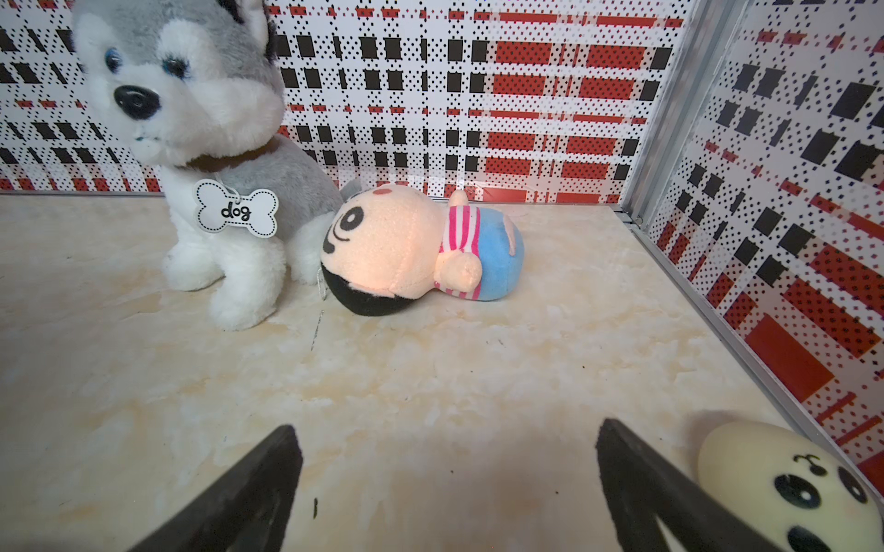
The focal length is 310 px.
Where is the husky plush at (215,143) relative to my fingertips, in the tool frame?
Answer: Using the gripper's own axes, the move from the fingertips to the husky plush at (215,143) is 0.159 m left, 0.067 m up and 0.161 m forward.
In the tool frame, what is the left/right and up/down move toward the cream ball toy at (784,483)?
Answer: It's 0.164 m right and 0.065 m down in the gripper's frame.
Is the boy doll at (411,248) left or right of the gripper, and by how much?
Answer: It's 0.027 m left.
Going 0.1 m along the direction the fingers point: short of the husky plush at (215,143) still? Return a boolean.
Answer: True
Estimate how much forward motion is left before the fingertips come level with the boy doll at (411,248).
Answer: I'd say 0.157 m.
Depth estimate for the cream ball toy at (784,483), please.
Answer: Close to 0.150 m.
